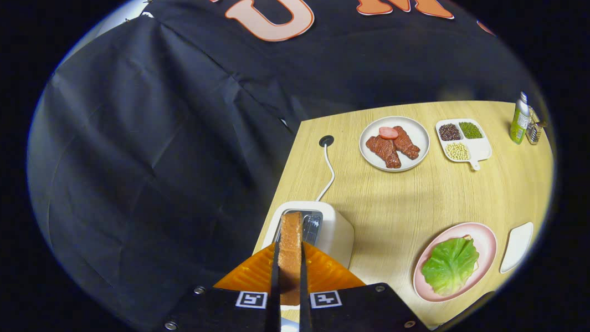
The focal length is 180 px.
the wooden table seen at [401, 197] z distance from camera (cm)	36.9
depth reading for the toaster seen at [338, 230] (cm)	26.6
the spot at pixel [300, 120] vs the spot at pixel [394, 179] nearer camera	spot at pixel [394, 179]
